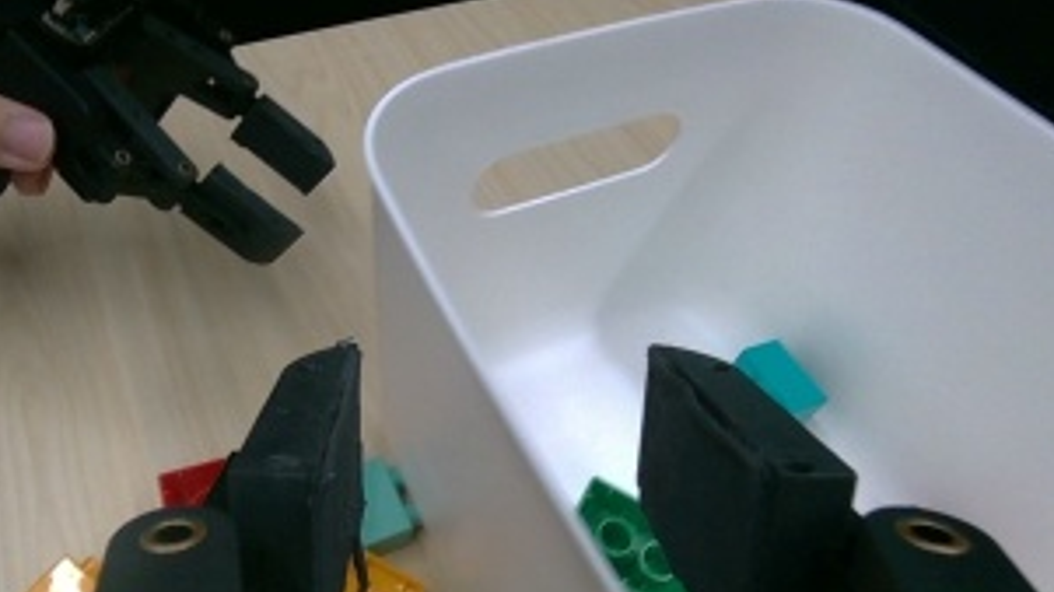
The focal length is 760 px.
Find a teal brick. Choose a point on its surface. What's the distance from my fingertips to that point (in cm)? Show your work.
Where the fingertips would meet: pixel (496, 397), depth ~ 11.2 cm
Teal brick: pixel (786, 376), depth ~ 29.4 cm
Ahead = object depth - fingertip depth = 29.4 - 11.2 = 18.2 cm
Right of the fingertips ~ 12.6 cm
Down from the fingertips ~ 0.3 cm
Distance = sqrt(ahead**2 + right**2 + down**2) = sqrt(18.2**2 + 12.6**2 + 0.3**2) = 22.1 cm
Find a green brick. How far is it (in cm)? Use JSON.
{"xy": [632, 548], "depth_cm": 25.5}
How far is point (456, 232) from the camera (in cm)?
25.7
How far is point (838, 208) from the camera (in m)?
0.27
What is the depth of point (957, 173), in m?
0.23
